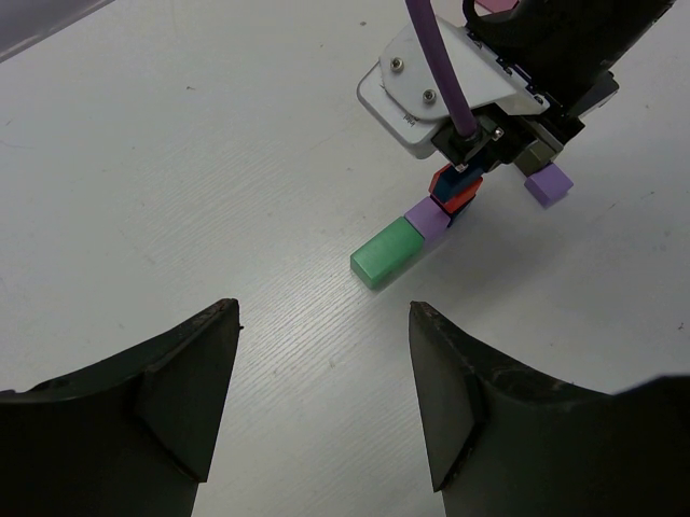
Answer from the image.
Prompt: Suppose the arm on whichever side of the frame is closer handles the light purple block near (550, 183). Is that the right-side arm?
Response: yes

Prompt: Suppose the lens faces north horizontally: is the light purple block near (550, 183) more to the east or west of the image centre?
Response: east

